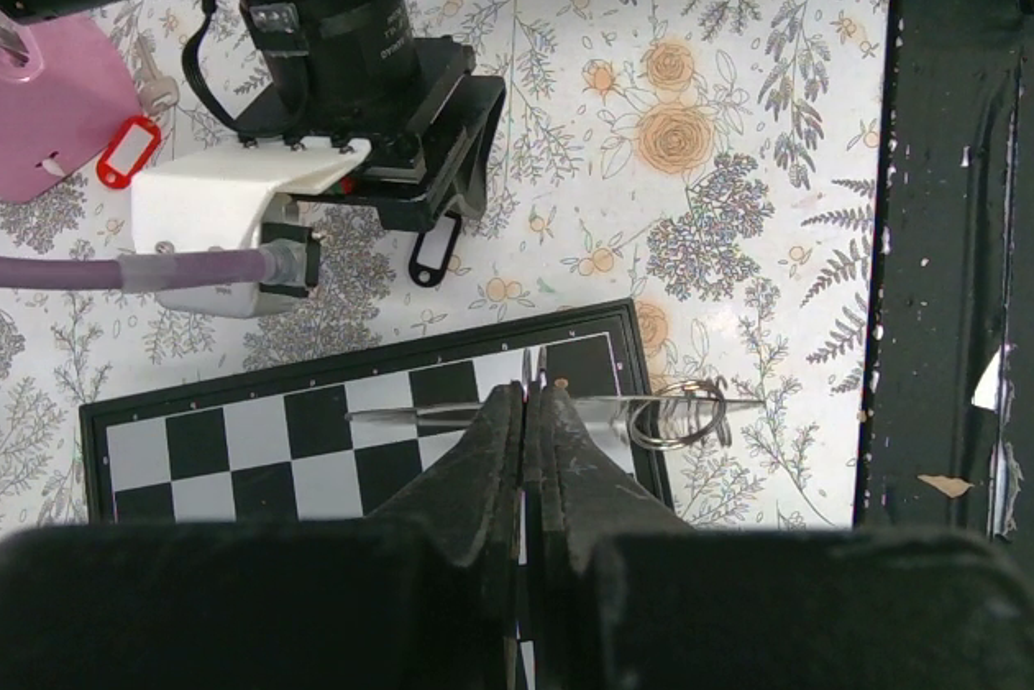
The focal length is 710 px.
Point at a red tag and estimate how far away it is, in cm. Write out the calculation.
Pixel: (133, 145)
Edges: (105, 183), (151, 121)
Span in pixels = √((151 − 105)² + (183 − 121)²) = 77 px
Actual span ≈ 4.8 cm
Distance from the camera = focal length × actual span ÷ span in pixels = 710 × 4.8 ÷ 77 = 44.3 cm
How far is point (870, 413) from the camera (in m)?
0.358
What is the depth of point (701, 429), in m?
0.369
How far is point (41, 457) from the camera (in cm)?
41.8
